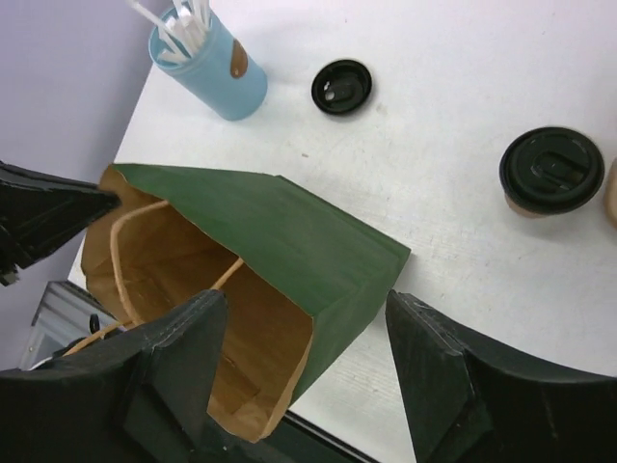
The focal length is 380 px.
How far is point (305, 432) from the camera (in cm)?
50.2
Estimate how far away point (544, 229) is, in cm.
44.1
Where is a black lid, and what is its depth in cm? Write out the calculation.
Pixel: (551, 169)
Edges: (551, 127), (551, 213)
Apparent span = 213 - 127 = 86 px
Physical span ≈ 8.4 cm
Depth = focal length · physical span / apparent span = 380 · 8.4 / 86 = 37.1 cm
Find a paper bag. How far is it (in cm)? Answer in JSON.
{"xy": [174, 243], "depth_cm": 37.7}
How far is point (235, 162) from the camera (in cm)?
62.6
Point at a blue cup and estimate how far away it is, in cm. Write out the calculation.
Pixel: (222, 74)
Edges: (186, 87), (234, 39)
Apparent span = √((234 - 186)² + (87 - 39)²) = 68 px
Physical span ≈ 9.8 cm
Depth = focal length · physical span / apparent span = 380 · 9.8 / 68 = 54.8 cm
